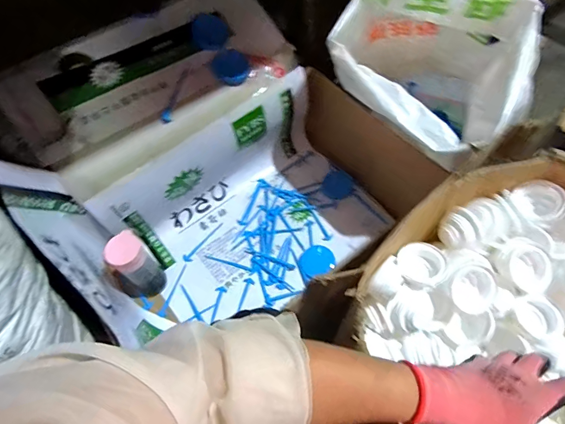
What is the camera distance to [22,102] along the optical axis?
0.668m

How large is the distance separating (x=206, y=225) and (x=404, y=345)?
568mm

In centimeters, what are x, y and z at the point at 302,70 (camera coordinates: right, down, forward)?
(4.8, -33.7, 87.1)

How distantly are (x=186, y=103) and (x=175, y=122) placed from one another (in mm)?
47

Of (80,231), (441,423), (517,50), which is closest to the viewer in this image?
(441,423)

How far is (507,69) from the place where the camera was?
2.175ft

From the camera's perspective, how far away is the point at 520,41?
25.10 inches

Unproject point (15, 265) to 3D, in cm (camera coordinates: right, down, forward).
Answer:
(-36.1, 7.1, 49.3)

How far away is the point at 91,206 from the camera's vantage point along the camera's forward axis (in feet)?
2.302

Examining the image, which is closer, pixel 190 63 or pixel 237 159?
pixel 190 63

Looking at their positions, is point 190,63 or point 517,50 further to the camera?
point 190,63

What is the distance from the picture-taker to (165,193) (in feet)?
2.646

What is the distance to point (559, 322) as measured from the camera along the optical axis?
556mm

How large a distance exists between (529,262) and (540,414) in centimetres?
33.8

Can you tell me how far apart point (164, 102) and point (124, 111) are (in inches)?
3.05

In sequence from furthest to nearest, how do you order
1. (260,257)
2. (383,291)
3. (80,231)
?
(260,257), (80,231), (383,291)

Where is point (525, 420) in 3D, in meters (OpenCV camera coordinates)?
(0.199, 0.170, 0.300)

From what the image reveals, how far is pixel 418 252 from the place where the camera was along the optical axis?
0.579 metres

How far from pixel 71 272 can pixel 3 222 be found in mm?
119

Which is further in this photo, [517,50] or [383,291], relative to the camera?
[517,50]

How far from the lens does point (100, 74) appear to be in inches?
28.24

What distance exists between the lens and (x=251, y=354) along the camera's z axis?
303mm

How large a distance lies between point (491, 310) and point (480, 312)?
25 mm
